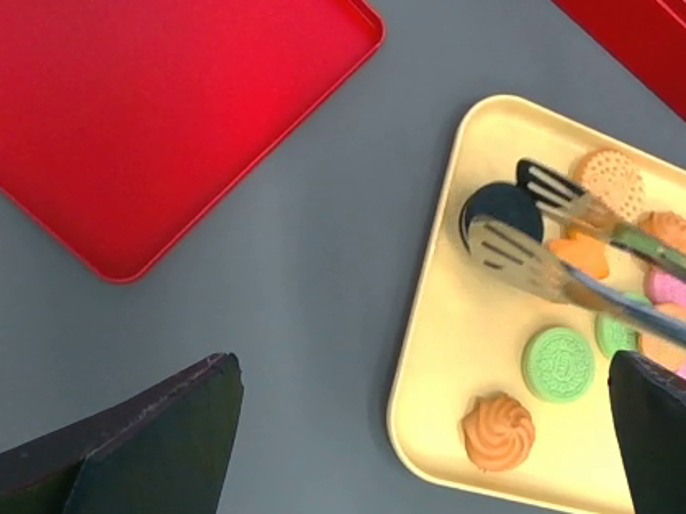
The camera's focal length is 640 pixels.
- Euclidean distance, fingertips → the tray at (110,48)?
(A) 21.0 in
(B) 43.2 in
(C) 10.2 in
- (C)
